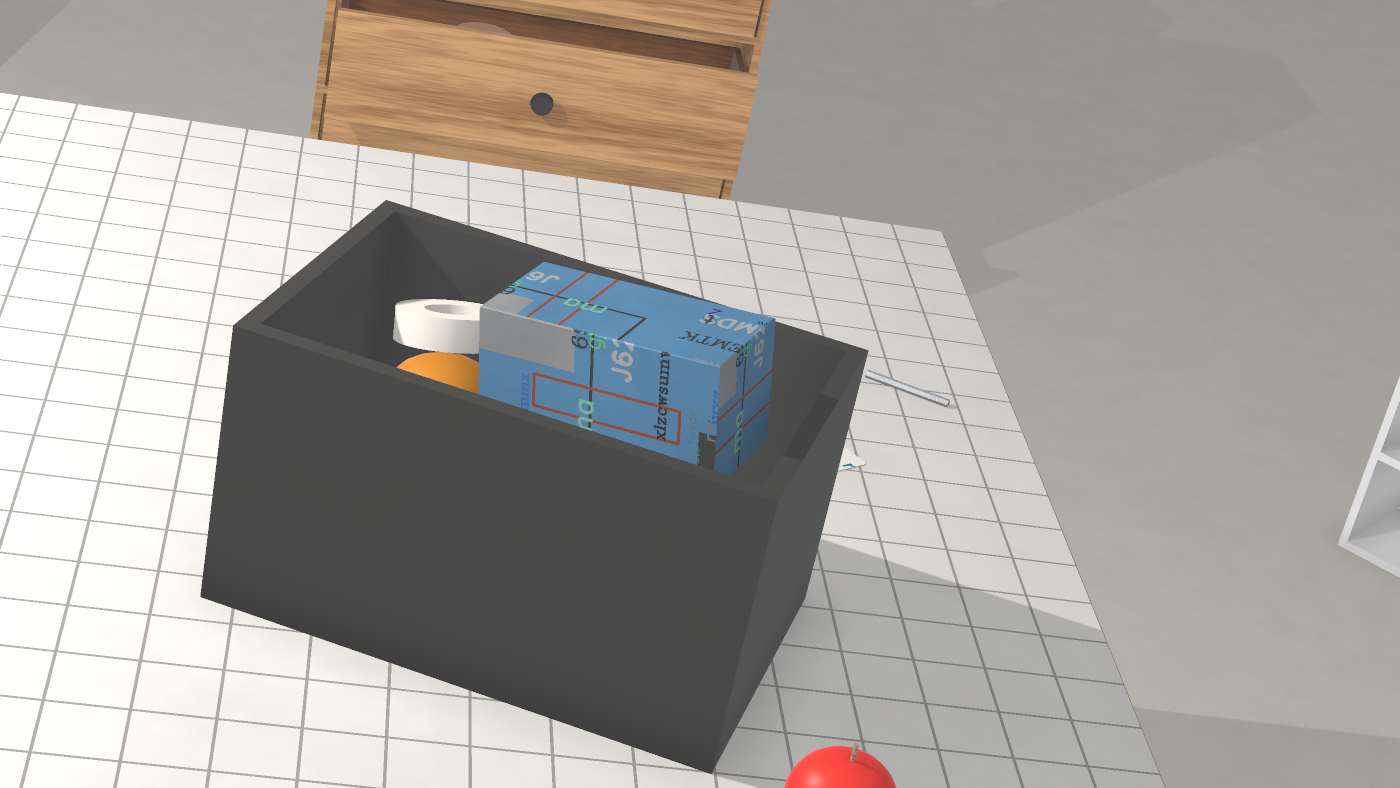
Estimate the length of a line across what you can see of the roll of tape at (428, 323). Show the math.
Real size ≈ 4.9 cm
Endpoints: (394, 321), (478, 328)
Size in the image = √((478 − 394)² + (328 − 321)²) = 84 px
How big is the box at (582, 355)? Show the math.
Real size ≈ 15.9 cm
Endpoints: (479, 330), (769, 400)
Size in the image = √((769 − 479)² + (400 − 330)²) = 298 px
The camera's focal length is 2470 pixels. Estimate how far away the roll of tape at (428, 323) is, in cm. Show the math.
Distance = focal length × real size ÷ size in the image = 2470 × 4.9 ÷ 84 = 144.1 cm
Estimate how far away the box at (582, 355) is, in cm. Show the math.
Distance = focal length × real size ÷ size in the image = 2470 × 15.9 ÷ 298 = 131.8 cm
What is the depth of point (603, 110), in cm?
292.9
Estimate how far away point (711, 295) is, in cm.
183.4
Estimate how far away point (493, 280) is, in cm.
144.7
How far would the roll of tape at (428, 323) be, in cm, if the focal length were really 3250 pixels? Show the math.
Distance = focal length × real size ÷ size in the image = 3250 × 4.9 ÷ 84 = 189.6 cm
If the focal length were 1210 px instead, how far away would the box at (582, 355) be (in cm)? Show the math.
Distance = focal length × real size ÷ size in the image = 1210 × 15.9 ÷ 298 = 64.6 cm
